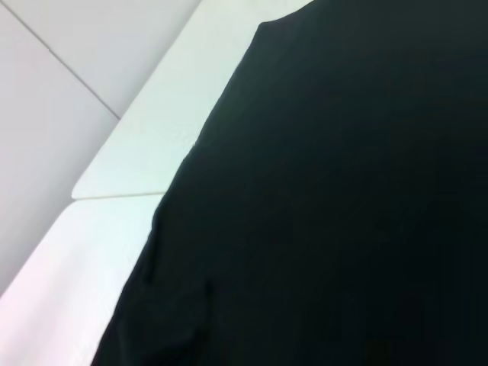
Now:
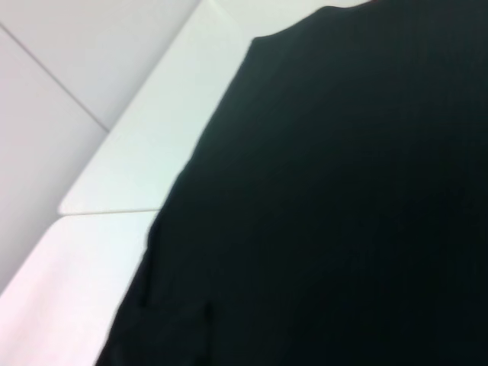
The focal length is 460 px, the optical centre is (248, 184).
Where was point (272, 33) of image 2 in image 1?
[279, 18]
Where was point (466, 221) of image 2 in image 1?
[456, 200]
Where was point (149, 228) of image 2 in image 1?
[156, 210]
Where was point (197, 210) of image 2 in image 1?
[201, 193]
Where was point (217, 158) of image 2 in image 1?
[221, 143]
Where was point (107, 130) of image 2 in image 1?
[117, 117]
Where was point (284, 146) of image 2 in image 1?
[285, 129]
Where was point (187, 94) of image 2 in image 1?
[194, 81]
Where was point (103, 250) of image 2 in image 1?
[112, 232]
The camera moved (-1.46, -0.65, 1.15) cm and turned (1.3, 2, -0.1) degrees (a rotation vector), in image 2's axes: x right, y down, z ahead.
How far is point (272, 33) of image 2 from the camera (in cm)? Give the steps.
Same point in image 1: (279, 18)
Lens distortion: small
Without the rotation = (279, 18) rotated by (-1.3, -2, 0.1) degrees = (263, 30)
Disparity in x = 263 - 272 = -9 px, too small to triangulate
Estimated depth ≈ 67.1 cm
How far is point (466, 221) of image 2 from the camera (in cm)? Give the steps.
Same point in image 1: (456, 200)
Lens distortion: small
Without the rotation = (456, 200) rotated by (-1.3, -2, 0.1) degrees = (437, 210)
Disparity in x = 437 - 466 = -29 px
Pixels from centre = 437 - 248 = 189 px
Depth = (focal length × move right - pixels from centre × move ahead) / disparity = (460 × (-1.46) - 189 × 1.15) / (-29) = (-671.6 - 217.35) / (-29) = -888.95 / (-29) = 30.7 cm
